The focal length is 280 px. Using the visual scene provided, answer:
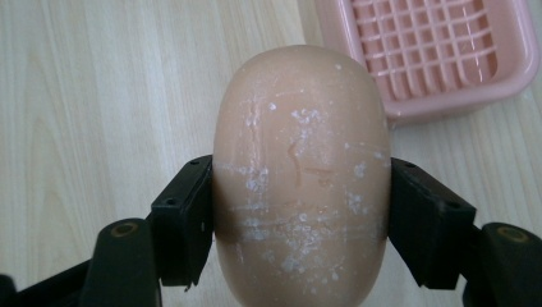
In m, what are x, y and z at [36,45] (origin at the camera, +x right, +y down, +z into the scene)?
(-0.144, -0.066, 0.169)

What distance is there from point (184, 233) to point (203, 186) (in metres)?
0.015

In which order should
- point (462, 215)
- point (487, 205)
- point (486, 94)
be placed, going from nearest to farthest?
point (462, 215) → point (486, 94) → point (487, 205)

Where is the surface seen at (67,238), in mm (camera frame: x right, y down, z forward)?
(-118, 50, 160)

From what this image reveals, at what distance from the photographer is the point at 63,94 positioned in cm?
16.6

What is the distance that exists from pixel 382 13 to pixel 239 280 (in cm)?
14.4

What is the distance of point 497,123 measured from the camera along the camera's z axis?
15.4cm

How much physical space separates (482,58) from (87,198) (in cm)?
22.8

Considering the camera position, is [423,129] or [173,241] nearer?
[173,241]

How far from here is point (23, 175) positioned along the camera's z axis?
0.536 feet

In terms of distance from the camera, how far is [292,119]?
72mm

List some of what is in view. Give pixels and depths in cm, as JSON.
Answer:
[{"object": "peach-coloured oval soap bar", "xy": [301, 173], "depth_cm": 7.1}, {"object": "pink grid-bottomed soap dish", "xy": [441, 51], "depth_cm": 14.3}]

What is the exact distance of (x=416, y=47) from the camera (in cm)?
14.2

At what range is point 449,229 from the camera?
6.5 cm

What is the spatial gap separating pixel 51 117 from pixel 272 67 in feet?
0.522

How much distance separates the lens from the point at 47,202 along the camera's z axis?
16.2 centimetres

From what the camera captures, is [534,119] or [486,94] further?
[534,119]

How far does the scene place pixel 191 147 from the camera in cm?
16.1
